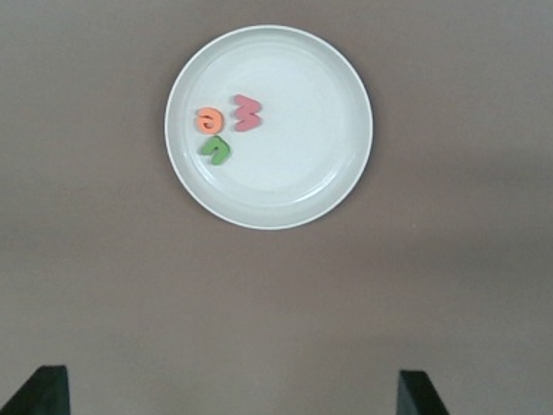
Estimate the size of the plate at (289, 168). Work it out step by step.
Real size: about 19.8 cm
Edges: (165, 127), (371, 127)
Size in pixels = 371 - 165 = 206 px
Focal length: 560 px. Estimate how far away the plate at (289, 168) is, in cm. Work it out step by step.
Distance = focal length * real size / size in pixels = 560 * 19.8 / 206 = 53.8 cm
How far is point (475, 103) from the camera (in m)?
0.548
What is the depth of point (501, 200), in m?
0.574
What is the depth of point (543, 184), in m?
0.569
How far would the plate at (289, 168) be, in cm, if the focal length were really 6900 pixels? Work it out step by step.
Distance = focal length * real size / size in pixels = 6900 * 19.8 / 206 = 663.2 cm
